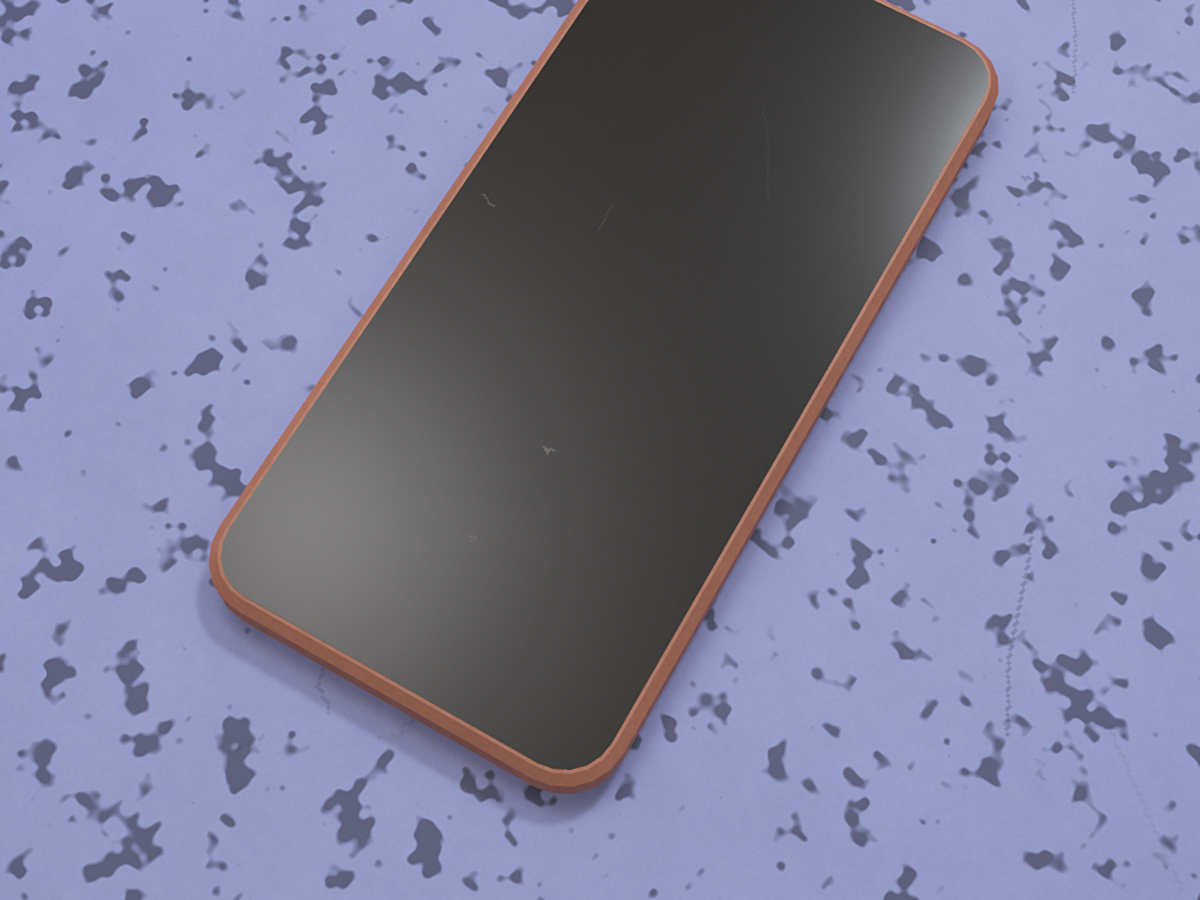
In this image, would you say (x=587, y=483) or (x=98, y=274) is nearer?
(x=587, y=483)

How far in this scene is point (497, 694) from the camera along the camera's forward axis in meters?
0.282

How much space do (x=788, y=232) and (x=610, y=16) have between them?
1.91 inches

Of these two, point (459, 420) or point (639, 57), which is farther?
point (639, 57)

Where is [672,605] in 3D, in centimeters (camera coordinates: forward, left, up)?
(28.7, -1.1, -2.3)

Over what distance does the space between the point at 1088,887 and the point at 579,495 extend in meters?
0.092

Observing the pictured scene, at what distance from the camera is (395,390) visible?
29.9cm

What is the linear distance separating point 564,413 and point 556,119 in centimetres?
5.1

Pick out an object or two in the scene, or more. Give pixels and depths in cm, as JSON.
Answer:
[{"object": "phone", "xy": [602, 366], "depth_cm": 30.1}]

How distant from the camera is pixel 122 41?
0.331m

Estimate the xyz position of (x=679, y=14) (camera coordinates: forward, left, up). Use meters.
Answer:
(0.325, -0.013, 0.071)

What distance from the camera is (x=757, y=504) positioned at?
11.58 inches

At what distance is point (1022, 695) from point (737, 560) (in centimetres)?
4.6

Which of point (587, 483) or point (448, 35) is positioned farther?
point (448, 35)

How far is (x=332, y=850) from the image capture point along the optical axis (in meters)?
0.282

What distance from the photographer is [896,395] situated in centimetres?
30.9

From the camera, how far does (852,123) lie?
318mm

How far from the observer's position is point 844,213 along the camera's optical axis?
31.2cm
